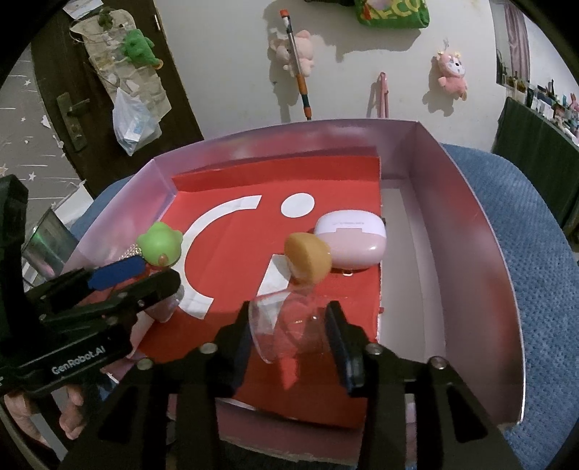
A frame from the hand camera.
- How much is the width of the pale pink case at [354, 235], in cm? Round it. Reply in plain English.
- From the image, the width of the pale pink case at [354, 235] is estimated at 4 centimetres.
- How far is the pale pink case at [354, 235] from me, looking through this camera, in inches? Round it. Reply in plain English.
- The distance between the lens and the pale pink case at [354, 235] is 5 inches.
